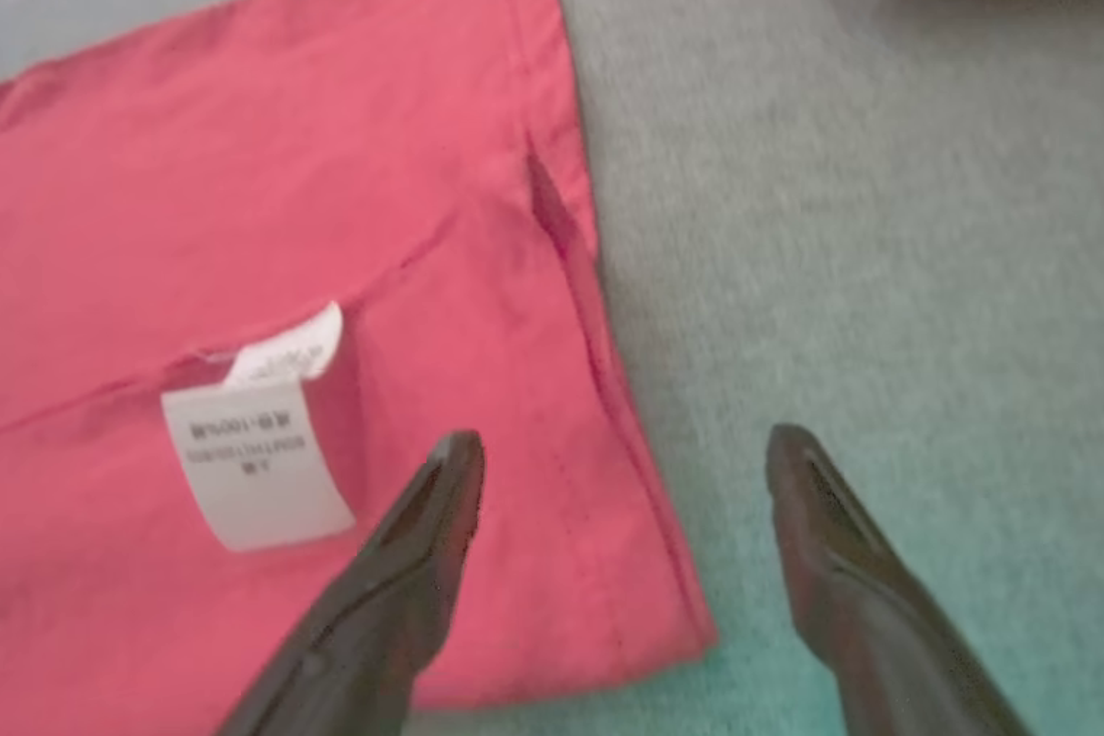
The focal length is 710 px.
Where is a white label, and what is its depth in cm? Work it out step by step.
Position in the image: (241, 427)
Endpoints: (225, 387), (288, 542)
Apparent size = √((288 − 225)² + (542 − 387)²) = 167 px
Actual size ≈ 3.2 cm
Distance from the camera = focal length × actual size ÷ apparent size = 710 × 3.2 ÷ 167 = 13.6 cm
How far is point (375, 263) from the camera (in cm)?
16.6
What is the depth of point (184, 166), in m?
0.199
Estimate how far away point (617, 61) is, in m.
0.185
